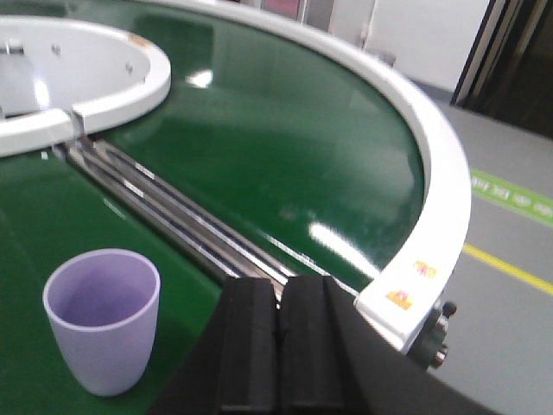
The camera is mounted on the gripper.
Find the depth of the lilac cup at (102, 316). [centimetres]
The lilac cup at (102, 316) is at a depth of 35.7 cm.
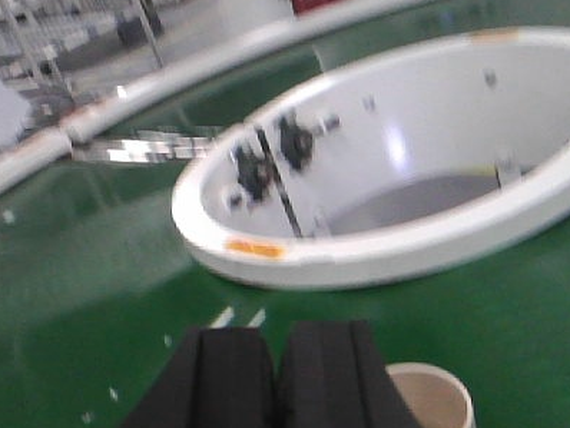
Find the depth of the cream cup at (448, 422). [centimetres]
The cream cup at (448, 422) is at a depth of 42.4 cm.
